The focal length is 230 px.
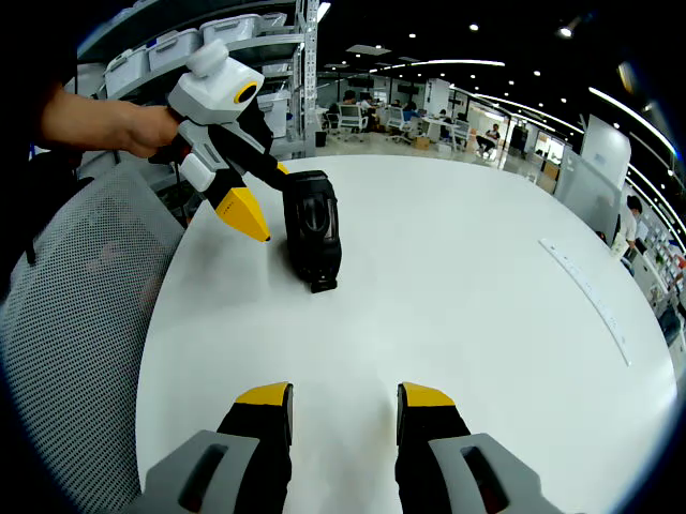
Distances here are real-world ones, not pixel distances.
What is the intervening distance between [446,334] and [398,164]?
1.562 ft

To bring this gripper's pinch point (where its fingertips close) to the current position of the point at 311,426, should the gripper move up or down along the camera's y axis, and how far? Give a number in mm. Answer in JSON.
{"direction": "down", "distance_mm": 38}

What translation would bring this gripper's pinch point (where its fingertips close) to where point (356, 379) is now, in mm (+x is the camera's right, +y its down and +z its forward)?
(3, 14, 22)

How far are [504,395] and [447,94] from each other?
6168 millimetres

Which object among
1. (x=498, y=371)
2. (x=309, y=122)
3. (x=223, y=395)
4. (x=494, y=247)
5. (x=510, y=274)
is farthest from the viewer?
(x=309, y=122)

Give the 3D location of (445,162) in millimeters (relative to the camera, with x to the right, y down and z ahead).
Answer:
(316, -354, 619)

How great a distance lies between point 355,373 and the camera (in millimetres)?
151

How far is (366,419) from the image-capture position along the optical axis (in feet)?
0.415

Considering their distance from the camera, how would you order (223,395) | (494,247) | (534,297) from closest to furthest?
(223,395) < (534,297) < (494,247)

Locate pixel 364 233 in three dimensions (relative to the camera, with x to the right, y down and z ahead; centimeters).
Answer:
(2.2, -4.7, 27.5)

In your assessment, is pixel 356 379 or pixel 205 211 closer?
pixel 356 379

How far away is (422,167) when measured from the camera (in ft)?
1.724

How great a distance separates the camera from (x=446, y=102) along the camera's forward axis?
3965mm

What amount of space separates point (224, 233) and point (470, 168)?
0.729 meters

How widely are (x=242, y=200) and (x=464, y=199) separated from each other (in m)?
0.404

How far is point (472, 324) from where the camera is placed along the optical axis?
0.183 metres

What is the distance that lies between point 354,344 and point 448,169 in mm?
590

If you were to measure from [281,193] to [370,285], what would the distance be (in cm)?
24.9

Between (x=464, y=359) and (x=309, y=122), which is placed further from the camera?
(x=309, y=122)

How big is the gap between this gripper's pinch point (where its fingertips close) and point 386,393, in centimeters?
3.5

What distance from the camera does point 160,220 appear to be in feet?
0.791

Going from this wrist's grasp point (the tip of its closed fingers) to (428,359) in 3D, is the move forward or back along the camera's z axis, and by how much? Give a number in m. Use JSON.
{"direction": "forward", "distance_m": 0.034}

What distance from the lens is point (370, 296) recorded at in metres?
0.204

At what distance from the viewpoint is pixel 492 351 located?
0.162m

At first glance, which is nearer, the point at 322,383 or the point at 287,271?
the point at 322,383

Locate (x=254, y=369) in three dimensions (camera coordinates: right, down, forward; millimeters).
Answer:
(-68, 72, 146)

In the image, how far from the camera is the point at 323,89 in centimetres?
392.6
